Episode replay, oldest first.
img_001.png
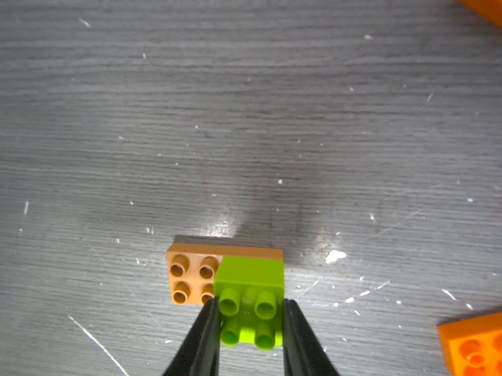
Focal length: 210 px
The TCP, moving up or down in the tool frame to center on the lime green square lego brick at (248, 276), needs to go 0.4 inches up.
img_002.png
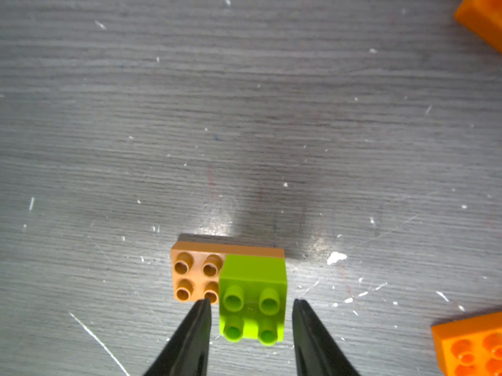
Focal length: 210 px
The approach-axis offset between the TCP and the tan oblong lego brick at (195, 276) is 0.8 inches.
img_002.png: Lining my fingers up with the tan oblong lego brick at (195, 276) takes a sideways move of 1.4 inches left.
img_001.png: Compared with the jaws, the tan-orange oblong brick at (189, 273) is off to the left.
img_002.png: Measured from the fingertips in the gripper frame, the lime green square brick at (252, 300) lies 0.1 inches left, 0.2 inches up and 0.0 inches forward.
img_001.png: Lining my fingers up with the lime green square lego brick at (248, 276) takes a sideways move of 0.2 inches left.
